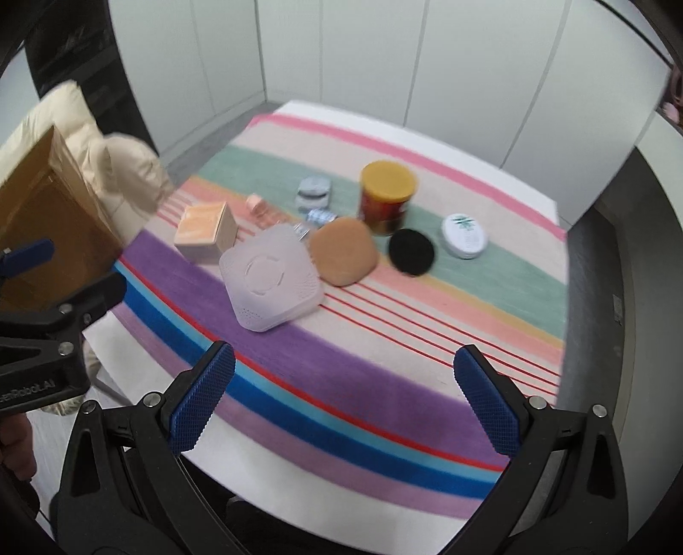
> To pick up the black round disc at x=411, y=249, how wide is it across?
Approximately 52 mm.
> Which is nearest the camera out of the striped cloth at x=349, y=390 and the black round disc at x=411, y=249?
The striped cloth.
